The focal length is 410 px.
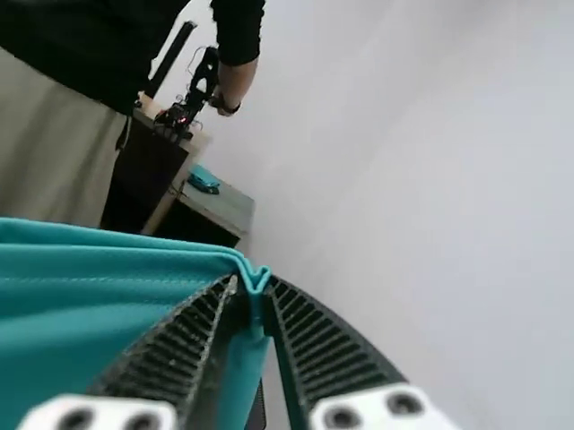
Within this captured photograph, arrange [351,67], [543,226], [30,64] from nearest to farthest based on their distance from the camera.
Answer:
1. [30,64]
2. [543,226]
3. [351,67]

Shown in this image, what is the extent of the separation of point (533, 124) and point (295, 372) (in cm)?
87.2

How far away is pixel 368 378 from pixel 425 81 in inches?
48.57

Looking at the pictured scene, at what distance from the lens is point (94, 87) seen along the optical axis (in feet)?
1.901

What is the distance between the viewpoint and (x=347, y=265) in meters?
1.041

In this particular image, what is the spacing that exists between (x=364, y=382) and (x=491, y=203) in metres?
0.776

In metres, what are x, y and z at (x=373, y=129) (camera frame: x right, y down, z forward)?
(0.285, -0.250, 1.271)

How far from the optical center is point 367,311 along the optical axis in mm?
893

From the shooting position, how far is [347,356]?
0.090 m

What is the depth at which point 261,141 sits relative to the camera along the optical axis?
5.016ft

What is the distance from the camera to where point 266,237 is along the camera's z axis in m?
1.430

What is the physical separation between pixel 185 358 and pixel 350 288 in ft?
3.039

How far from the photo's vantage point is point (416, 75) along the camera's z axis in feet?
4.007

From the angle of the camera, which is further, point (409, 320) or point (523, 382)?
point (409, 320)

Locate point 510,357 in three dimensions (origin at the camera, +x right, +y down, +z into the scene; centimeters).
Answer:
(32.3, 21.0, 57.8)

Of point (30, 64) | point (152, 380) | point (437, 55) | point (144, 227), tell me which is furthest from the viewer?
point (437, 55)

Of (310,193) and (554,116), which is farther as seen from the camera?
(310,193)

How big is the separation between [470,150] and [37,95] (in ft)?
2.662

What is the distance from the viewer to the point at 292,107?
1.488 m

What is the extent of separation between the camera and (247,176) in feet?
5.041

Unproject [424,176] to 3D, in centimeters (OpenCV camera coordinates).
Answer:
(33.8, -8.0, 96.9)

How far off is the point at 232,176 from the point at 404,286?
90.4cm

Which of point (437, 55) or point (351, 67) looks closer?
point (437, 55)
